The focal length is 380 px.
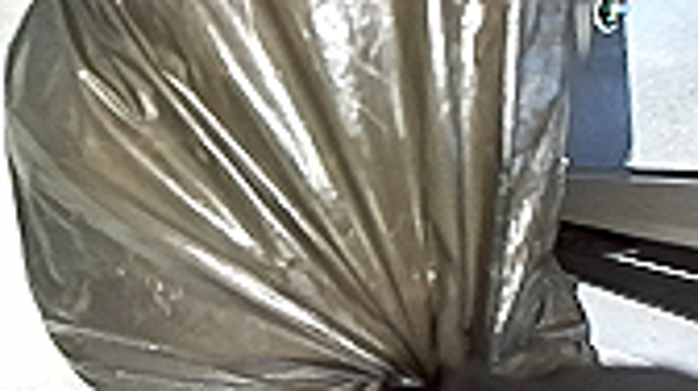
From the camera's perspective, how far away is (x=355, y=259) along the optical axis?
0.423 feet

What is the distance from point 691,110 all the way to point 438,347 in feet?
4.464

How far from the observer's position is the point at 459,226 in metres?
0.127

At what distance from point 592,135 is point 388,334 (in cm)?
56.6

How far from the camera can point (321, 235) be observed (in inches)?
5.15

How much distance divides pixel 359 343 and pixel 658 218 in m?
0.192

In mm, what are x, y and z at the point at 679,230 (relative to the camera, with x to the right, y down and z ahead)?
(178, 19, 203)

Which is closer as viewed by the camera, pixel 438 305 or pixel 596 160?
pixel 438 305

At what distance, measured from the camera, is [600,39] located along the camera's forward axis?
1.817 feet

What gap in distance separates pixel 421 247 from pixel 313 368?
0.194 feet

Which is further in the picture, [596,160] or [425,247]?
[596,160]

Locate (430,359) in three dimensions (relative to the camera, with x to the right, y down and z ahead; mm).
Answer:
(28, 56, 129)

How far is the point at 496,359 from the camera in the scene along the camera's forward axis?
129 millimetres

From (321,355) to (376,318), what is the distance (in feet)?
0.081

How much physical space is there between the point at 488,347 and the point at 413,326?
26mm

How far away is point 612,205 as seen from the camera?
23.1cm

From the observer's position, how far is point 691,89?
105.8cm

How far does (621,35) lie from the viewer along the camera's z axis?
565mm

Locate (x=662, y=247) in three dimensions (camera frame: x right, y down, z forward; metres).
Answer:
(0.168, 0.028, 0.202)

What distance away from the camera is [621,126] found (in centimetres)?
57.6
